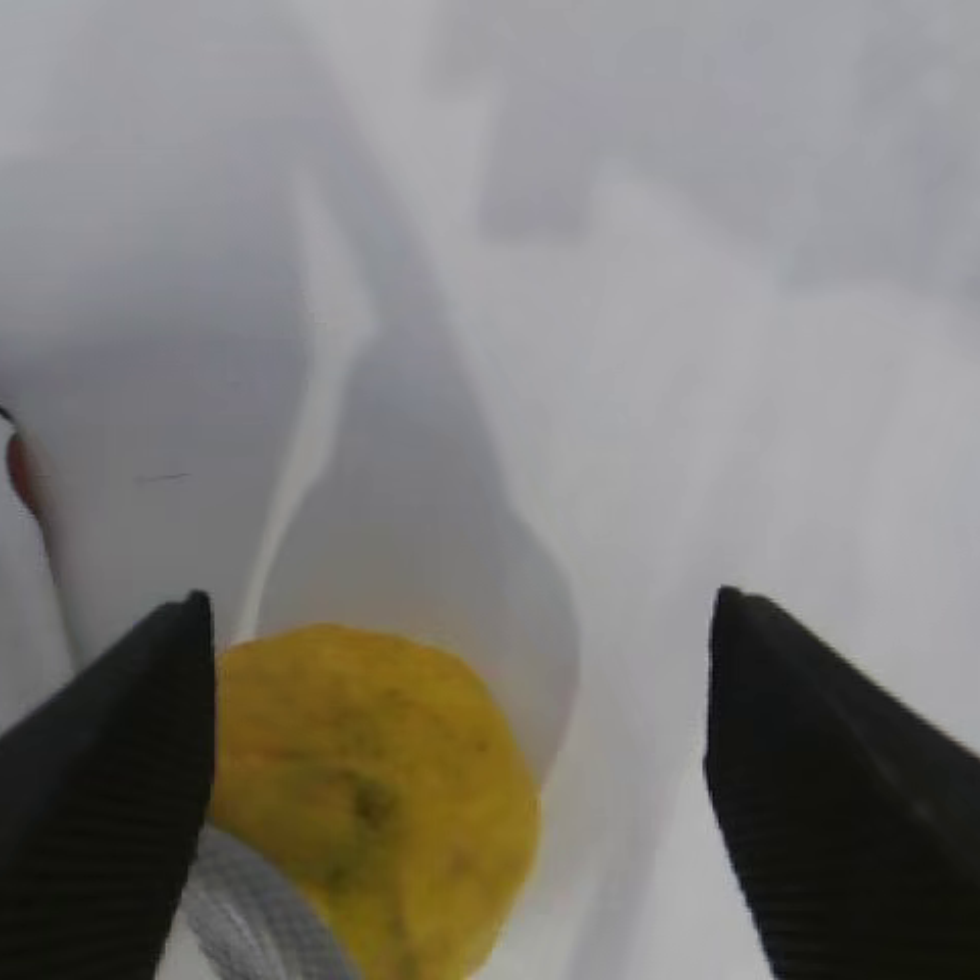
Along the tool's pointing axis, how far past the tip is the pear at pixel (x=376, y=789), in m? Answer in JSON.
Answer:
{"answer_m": 0.035}
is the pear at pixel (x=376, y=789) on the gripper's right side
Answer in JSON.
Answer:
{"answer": false}
